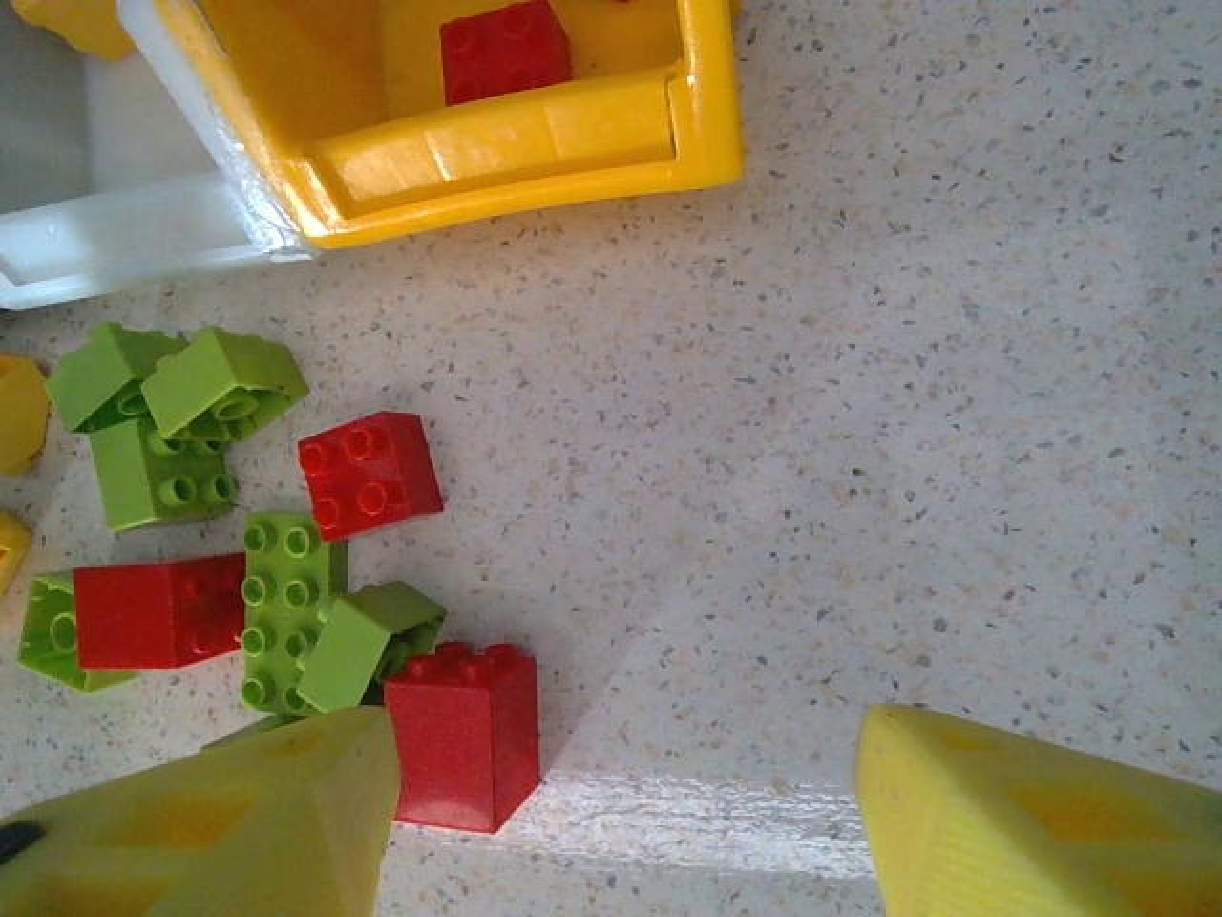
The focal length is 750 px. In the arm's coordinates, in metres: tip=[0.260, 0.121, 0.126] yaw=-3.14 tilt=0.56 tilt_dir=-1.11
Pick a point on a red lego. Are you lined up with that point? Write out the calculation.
Red lego: pixel (464, 707)
Spot straight below the gripper: (737, 605)
Error right in the image ≈ -0.067 m
Error up in the image ≈ -0.024 m
Image right, in the arm's axes = (cos(yaw), sin(yaw)) = (cos(-3.14), sin(-3.14)) = (-1.000, -0.002)
Image up, in the arm's axes = (-sin(yaw), cos(yaw)) = (0.002, -1.000)
Move = error right × image right + error up × image up = -0.067 × (-1.000, -0.002) + (-0.024) × (0.002, -1.000) = (0.067, 0.024) m
New position = tip + move = (0.260, 0.121) + (0.067, 0.024) = (0.327, 0.145) m
Length of the move = √(0.067² + 0.024²) = 0.071 m
Lined up (within 0.02 m)? 0.071 ≥ 0.02, so no
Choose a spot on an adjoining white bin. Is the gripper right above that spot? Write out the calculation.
Adjoining white bin: pixel (117, 199)
Spot straight below the gripper: (737, 605)
Error right in the image ≈ -0.165 m
Error up in the image ≈ 0.114 m
Image right, in the arm's axes = (cos(yaw), sin(yaw)) = (cos(-3.14), sin(-3.14)) = (-1.000, -0.002)
Image up, in the arm's axes = (-sin(yaw), cos(yaw)) = (0.002, -1.000)
Move = error right × image right + error up × image up = -0.165 × (-1.000, -0.002) + 0.114 × (0.002, -1.000) = (0.165, -0.114) m
New position = tip + move = (0.260, 0.121) + (0.165, -0.114) = (0.425, 0.007) m
Length of the move = √(0.165² + (-0.114)²) = 0.201 m
Lined up (within 0.02 m)? 0.201 ≥ 0.02, so no
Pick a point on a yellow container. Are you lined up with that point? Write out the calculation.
Yellow container: pixel (329, 94)
Spot straight below the gripper: (737, 605)
Error right in the image ≈ -0.106 m
Error up in the image ≈ 0.142 m
Image right, in the arm's axes = (cos(yaw), sin(yaw)) = (cos(-3.14), sin(-3.14)) = (-1.000, -0.002)
Image up, in the arm's axes = (-sin(yaw), cos(yaw)) = (0.002, -1.000)
Move = error right × image right + error up × image up = -0.106 × (-1.000, -0.002) + 0.142 × (0.002, -1.000) = (0.106, -0.142) m
New position = tip + move = (0.260, 0.121) + (0.106, -0.142) = (0.366, -0.021) m
Length of the move = √(0.106² + (-0.142)²) = 0.177 m
Lined up (within 0.02 m)? 0.177 ≥ 0.02, so no
